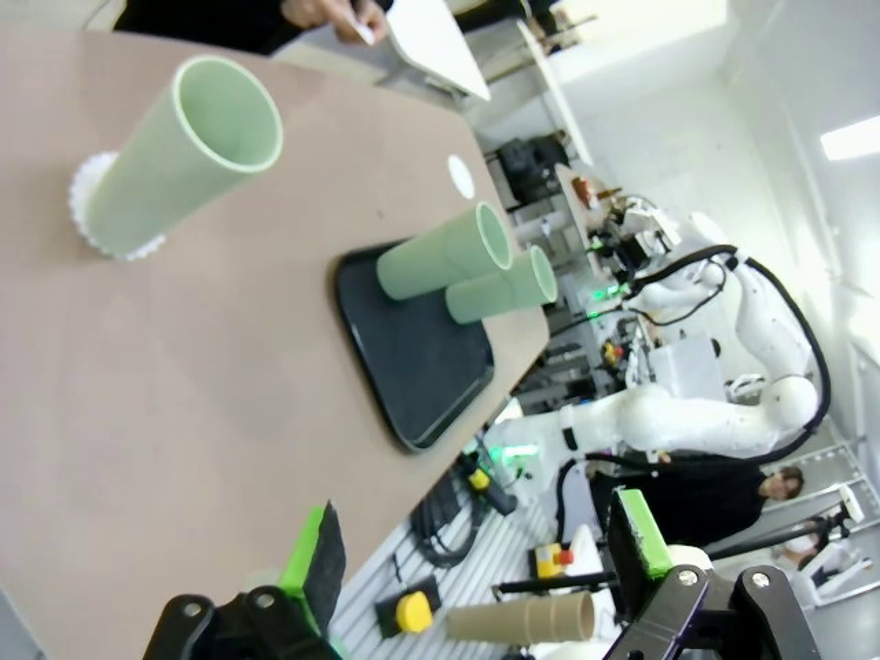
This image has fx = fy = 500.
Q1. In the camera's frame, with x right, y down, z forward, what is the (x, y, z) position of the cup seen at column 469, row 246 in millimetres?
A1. (34, -103, 563)

